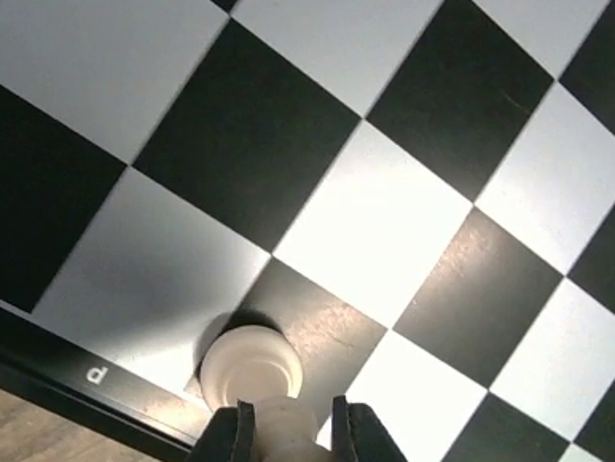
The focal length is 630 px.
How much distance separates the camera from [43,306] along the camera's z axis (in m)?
0.11

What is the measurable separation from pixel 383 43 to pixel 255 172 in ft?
0.11

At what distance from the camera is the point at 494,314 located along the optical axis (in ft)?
0.46

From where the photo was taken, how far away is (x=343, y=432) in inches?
3.17

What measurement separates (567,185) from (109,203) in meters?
0.10

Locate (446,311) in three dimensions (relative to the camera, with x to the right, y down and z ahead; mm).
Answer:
(30, 17, 136)

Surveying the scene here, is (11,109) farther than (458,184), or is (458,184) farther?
(458,184)

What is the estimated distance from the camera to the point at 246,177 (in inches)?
4.54

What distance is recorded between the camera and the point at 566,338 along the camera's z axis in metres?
0.15

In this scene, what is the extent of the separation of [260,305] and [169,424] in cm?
2.9

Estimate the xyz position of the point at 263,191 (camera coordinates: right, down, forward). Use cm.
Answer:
(-0.8, -0.7, 11.7)

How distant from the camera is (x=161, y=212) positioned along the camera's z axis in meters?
0.11

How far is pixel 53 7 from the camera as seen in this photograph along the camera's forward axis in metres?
0.10

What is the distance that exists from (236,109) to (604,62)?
82mm

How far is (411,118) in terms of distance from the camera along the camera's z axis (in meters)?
0.12

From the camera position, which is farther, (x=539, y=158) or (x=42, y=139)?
(x=539, y=158)

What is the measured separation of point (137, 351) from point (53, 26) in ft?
0.19

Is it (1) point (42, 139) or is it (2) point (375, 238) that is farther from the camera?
(2) point (375, 238)

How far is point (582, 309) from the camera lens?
14.9cm

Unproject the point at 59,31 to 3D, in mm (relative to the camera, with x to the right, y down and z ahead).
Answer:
(-41, -33, 100)

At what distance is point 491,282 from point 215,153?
0.221 ft
